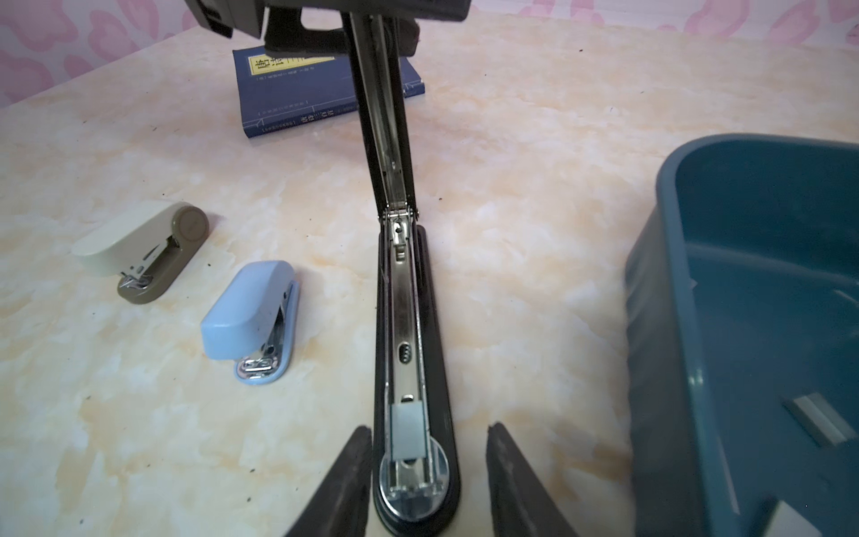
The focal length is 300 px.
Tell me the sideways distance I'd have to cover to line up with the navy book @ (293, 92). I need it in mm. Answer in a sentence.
The off-center distance of the navy book @ (293, 92) from the gripper centerline is 135 mm to the left.
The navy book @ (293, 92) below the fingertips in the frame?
No.
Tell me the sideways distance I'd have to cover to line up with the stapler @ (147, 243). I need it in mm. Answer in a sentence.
The off-center distance of the stapler @ (147, 243) from the gripper centerline is 170 mm to the left.
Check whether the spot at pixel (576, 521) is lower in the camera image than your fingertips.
Yes.
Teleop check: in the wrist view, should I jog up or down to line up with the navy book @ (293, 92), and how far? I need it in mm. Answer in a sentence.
In the eye-in-hand camera, the up/down gap between the gripper's aim and the navy book @ (293, 92) is 100 mm up.
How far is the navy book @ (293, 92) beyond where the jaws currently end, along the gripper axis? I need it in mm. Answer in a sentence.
In the gripper's forward direction, the gap from the tips to the navy book @ (293, 92) measures 298 mm.
